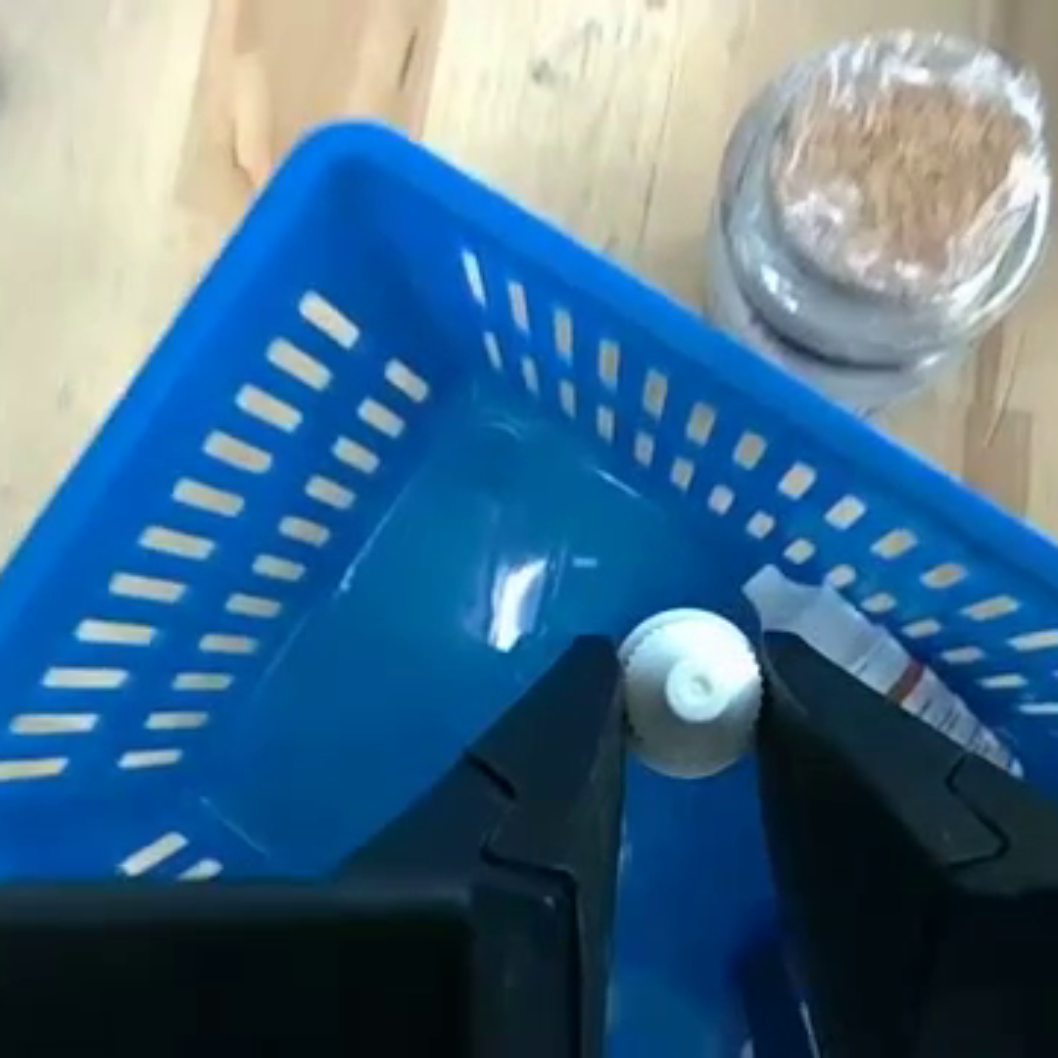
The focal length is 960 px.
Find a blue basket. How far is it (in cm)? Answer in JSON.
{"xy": [268, 615], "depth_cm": 15.3}
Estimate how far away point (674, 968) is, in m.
0.15
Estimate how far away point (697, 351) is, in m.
0.10
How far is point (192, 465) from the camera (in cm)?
11.7
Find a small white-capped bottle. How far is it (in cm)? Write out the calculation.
Location: (692, 686)
Opposite edges: (685, 611), (700, 778)
Size in the image = sqrt((700 - 685)^2 + (778 - 611)^2) = 168 px
True size ≈ 1.7 cm
Depth = focal length * true size / size in the image = 960 * 1.7 / 168 = 9.7 cm
